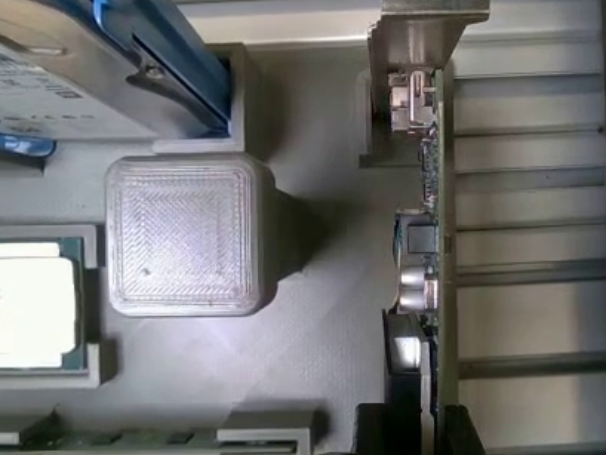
In this image, the depth of the surface at <209, 375> is roughly 10 inches.
The distance of the surface at <372, 243> from the surface at <445, 386> is about 4 inches.
The camera sees the surface at <304, 30> at a depth of 10 inches.
The camera depth at the surface at <138, 175> is 4 inches.
Out of the surface at <372, 243> and the surface at <445, 386>, the one further from the camera is the surface at <372, 243>.
Measured from the camera, the surface at <113, 45> is 5 inches away.
